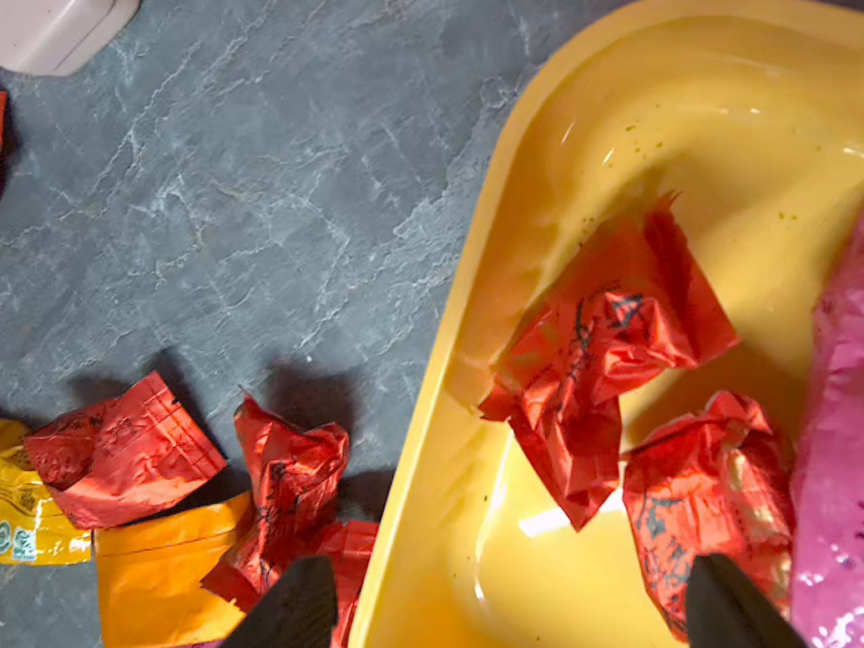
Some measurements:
<question>How far left/right, up/down and in/out from the fingertips is the red tea bag at x=626, y=321? Roughly is fine.</question>
<answer>Right 0.03 metres, up 0.01 metres, forward 0.07 metres</answer>
<question>State the up/down offset of the shallow mustard-yellow plastic storage box at x=749, y=98 from the gripper's pointing line in the end effector's frame. Roughly is fine.</question>
<answer>Up 0.06 metres</answer>
<question>Do I correct left or right to get aligned with the orange bag at x=154, y=558?</question>
<answer>Left</answer>
<question>I'm aiming for the shallow mustard-yellow plastic storage box at x=749, y=98: left or right from here?</question>
<answer>Right</answer>
<question>What's the camera depth reading for the orange bag at x=154, y=558? Roughly is fine.</question>
<answer>Approximately 0.26 metres</answer>
<question>how far is the shallow mustard-yellow plastic storage box at x=749, y=98 in front of gripper along the direction its pointing
Roughly is fine.</question>
<answer>Approximately 0.12 metres</answer>
